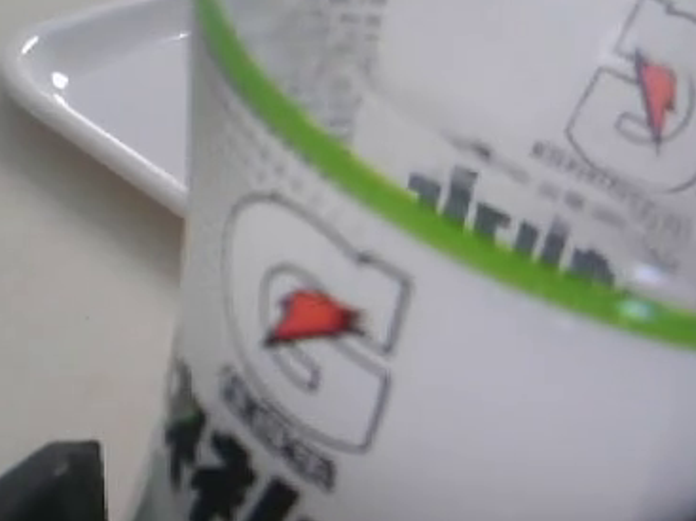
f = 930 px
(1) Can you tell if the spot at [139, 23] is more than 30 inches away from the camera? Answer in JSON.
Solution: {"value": false}
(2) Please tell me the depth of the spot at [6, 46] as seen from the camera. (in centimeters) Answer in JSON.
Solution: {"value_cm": 29.1}
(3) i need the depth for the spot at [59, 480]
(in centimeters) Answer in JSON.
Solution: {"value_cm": 10.4}
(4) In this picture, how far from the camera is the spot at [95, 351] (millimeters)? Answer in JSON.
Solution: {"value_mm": 223}
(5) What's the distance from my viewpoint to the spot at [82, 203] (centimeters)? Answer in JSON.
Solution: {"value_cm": 26.1}
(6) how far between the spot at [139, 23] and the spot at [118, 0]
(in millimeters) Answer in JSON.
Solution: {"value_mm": 10}
